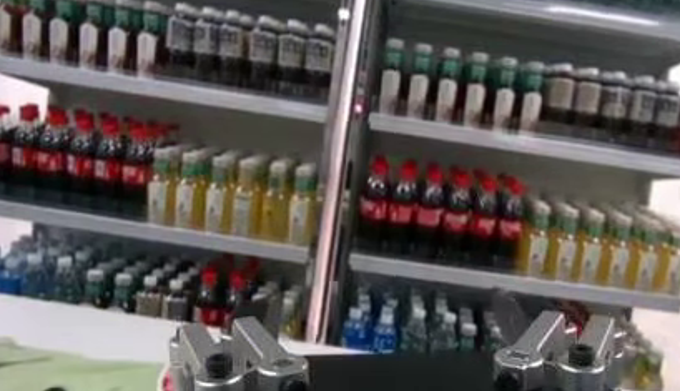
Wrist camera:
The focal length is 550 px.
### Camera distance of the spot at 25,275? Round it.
1.47 m.

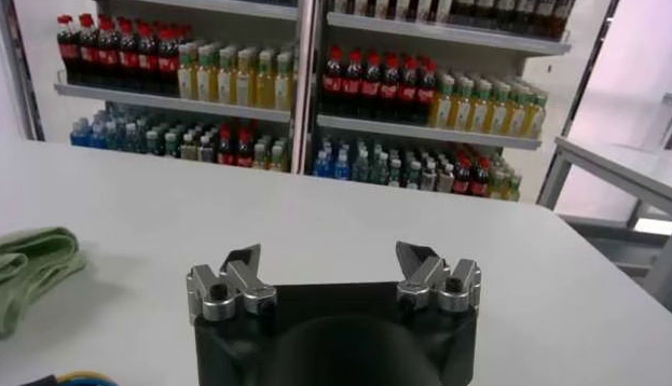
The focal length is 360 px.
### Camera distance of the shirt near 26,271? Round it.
0.30 m.

